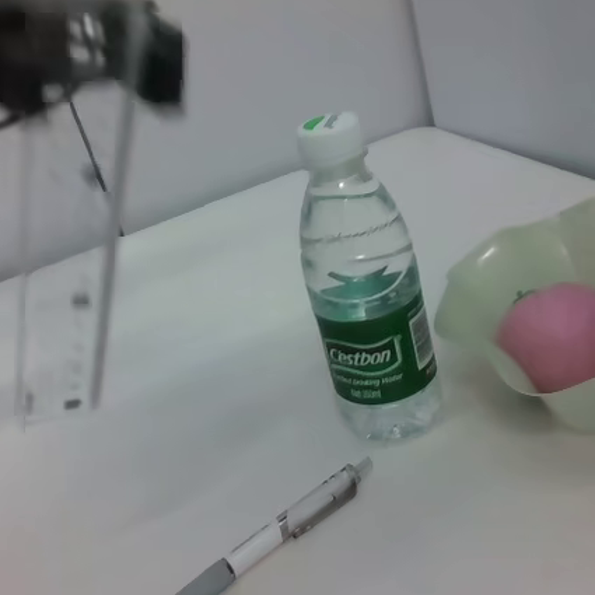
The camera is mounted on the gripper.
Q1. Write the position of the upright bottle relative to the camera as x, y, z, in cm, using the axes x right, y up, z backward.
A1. (3.3, 1.1, -42.4)

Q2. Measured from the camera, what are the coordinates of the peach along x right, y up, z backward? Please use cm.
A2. (13.0, -1.6, -43.4)

